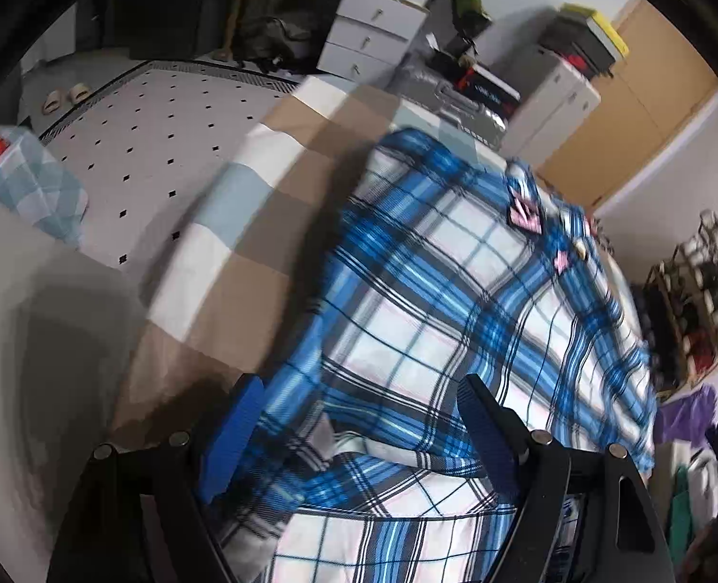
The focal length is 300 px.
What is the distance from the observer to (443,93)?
0.82 metres

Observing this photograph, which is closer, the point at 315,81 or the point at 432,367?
the point at 432,367

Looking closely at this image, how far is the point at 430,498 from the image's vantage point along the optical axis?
0.394 feet

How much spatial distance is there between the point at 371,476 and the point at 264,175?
0.630ft

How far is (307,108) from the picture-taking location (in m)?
0.24

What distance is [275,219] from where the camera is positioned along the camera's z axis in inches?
6.87

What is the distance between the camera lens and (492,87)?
0.76 m

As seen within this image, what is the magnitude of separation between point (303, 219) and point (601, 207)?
2.31 metres

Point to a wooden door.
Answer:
(638, 99)

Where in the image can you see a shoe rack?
(695, 301)

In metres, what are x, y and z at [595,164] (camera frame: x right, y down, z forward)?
(1.534, -0.851, 1.327)

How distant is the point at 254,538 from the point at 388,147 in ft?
0.76

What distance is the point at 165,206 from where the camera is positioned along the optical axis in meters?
0.57

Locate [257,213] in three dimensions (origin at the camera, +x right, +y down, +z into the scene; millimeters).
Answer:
(-62, -48, 171)

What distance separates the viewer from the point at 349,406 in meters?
0.13

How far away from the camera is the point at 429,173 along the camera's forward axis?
18.7 centimetres

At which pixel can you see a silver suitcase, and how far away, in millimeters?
[451,99], 827 millimeters

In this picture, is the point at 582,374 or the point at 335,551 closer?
the point at 335,551

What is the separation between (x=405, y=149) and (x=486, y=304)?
118 mm

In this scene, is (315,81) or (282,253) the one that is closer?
(282,253)
